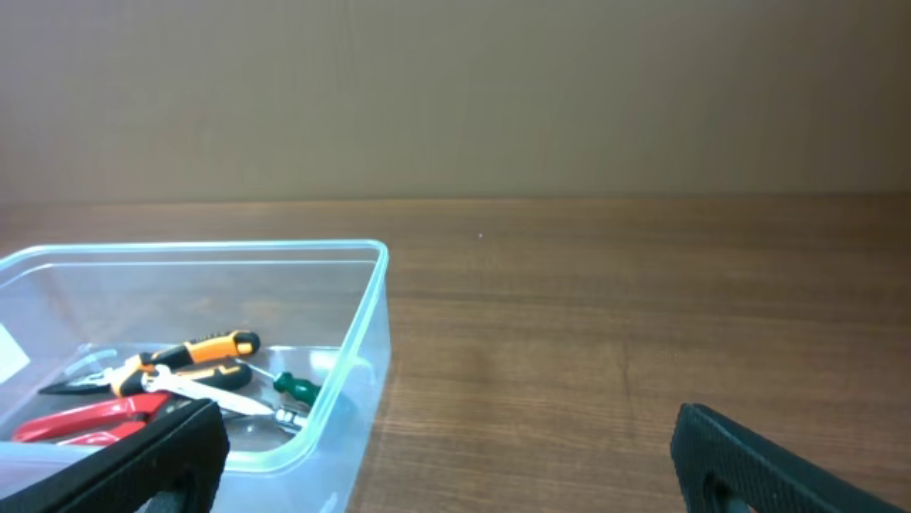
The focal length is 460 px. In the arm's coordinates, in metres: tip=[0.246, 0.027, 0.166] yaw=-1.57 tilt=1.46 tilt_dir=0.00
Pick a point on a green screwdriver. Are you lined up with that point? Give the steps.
Green screwdriver: pixel (299, 386)
Where the gripper would land if lowered straight down: below the image
Offset right in the image ≈ -0.120 m
Offset up in the image ≈ 0.168 m
Image right, in the arm's axes = (cos(yaw), sin(yaw)) = (cos(-1.57), sin(-1.57)) = (0.001, -1.000)
Image up, in the arm's axes = (-sin(yaw), cos(yaw)) = (1.000, 0.001)
Move = offset right × image right + offset up × image up = -0.120 × (0.001, -1.000) + 0.168 × (1.000, 0.001) = (0.168, 0.120) m
New position = tip + move = (0.246, 0.027) + (0.168, 0.120) = (0.414, 0.147) m
Length of the move = √(0.168² + 0.120²) = 0.206 m
Lined up (within 0.02 m)? 0.206 ≥ 0.02, so no
